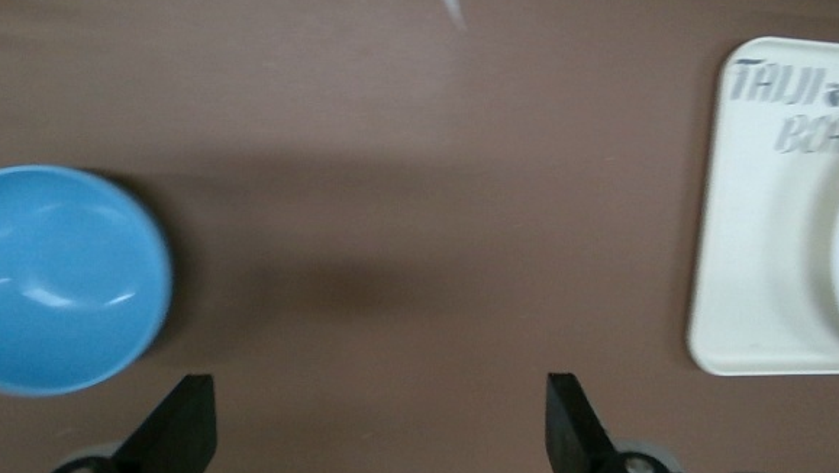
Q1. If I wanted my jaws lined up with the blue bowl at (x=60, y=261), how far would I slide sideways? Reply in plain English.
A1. Something like 0.215m to the left.

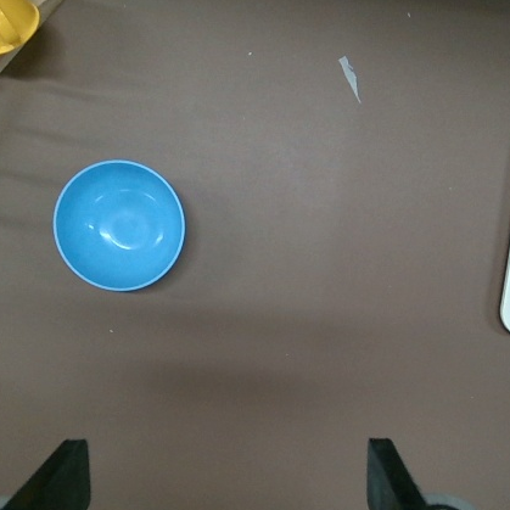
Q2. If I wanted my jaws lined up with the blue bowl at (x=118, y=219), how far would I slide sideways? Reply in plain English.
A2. Something like 0.145m to the left.

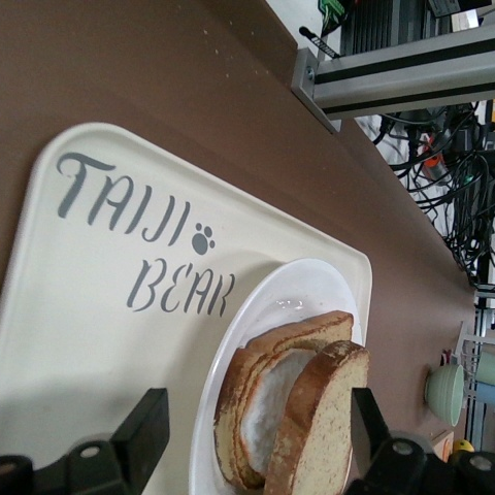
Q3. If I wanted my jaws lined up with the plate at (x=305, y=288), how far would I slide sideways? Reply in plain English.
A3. Something like 0.027m to the right.

